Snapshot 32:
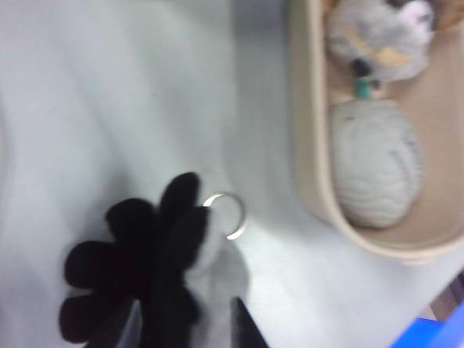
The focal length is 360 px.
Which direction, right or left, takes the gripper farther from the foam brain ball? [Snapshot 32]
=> Left
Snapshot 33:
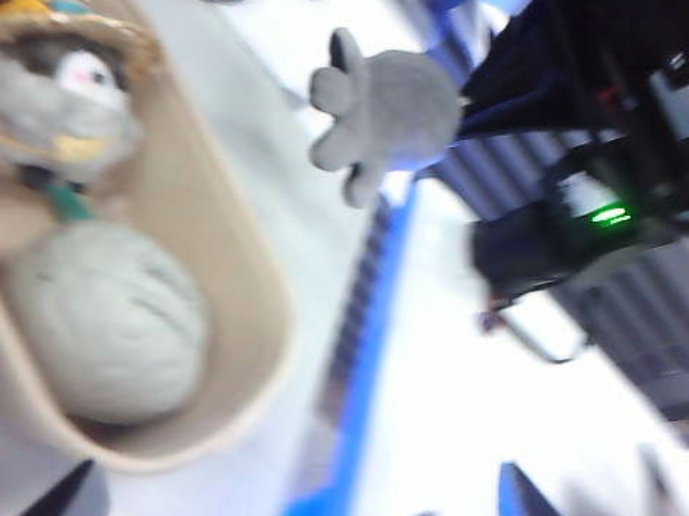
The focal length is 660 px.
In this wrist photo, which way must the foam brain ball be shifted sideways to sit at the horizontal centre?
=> Right
